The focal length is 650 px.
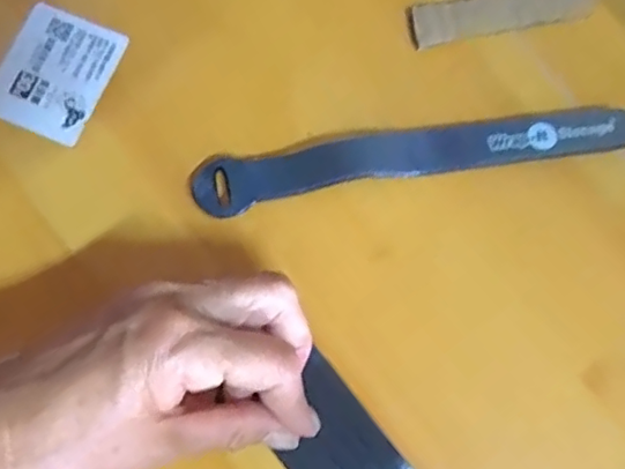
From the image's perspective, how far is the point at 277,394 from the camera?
0.240 meters

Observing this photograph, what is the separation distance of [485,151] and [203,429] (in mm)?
171

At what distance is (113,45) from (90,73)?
17 mm

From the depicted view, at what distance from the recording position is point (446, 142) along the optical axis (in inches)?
11.64

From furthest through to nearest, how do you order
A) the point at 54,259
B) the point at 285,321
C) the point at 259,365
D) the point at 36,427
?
1. the point at 54,259
2. the point at 285,321
3. the point at 259,365
4. the point at 36,427

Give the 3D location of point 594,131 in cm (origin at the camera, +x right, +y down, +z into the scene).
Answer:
(12.9, -4.7, 29.6)

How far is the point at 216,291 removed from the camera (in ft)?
0.782

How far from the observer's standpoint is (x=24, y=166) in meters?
0.299

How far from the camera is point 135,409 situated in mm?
214

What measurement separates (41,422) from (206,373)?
53 mm

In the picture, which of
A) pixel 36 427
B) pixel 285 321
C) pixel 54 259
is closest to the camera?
pixel 36 427

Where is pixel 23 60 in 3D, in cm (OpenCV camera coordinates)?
(-13.7, -8.2, 30.9)

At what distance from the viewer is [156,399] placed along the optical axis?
0.217m

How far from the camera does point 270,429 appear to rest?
0.256m

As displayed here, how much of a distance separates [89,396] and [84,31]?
7.36 inches

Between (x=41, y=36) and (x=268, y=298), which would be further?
(x=41, y=36)

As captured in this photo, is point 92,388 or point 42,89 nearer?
point 92,388

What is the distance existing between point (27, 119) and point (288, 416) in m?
0.182

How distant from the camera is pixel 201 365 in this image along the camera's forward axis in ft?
0.715

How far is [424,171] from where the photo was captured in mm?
293

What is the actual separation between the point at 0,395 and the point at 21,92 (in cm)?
15.7

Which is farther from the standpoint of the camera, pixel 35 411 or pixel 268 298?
pixel 268 298

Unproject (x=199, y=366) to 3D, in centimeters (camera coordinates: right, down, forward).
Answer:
(-3.8, 4.4, 21.8)
